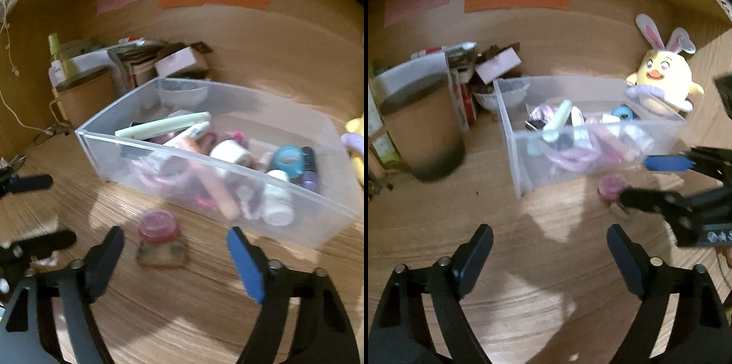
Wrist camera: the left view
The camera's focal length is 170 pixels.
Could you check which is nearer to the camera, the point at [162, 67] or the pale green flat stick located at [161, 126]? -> pale green flat stick located at [161, 126]
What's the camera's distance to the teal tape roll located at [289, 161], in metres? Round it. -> 0.18
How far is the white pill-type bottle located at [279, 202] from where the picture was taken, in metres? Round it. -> 0.10
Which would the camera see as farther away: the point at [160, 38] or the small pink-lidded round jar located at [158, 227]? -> point at [160, 38]
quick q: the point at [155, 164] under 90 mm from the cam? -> no
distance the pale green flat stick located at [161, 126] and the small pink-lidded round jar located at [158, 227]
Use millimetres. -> 96
